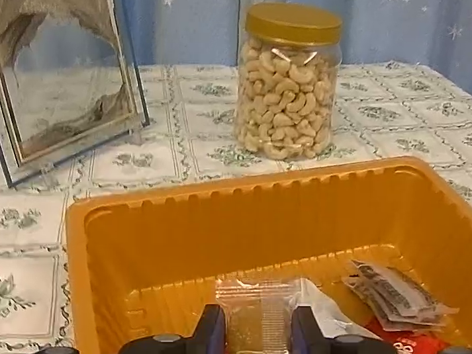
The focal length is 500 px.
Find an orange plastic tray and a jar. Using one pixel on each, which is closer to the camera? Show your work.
Orange plastic tray: at (146, 254), depth ≈ 32.3 cm
Jar: at (290, 51), depth ≈ 43.4 cm
Comparison: 32.3 < 43.4
Answer: orange plastic tray
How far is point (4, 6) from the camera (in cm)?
35.5
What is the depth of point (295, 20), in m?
0.434
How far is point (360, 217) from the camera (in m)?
0.372
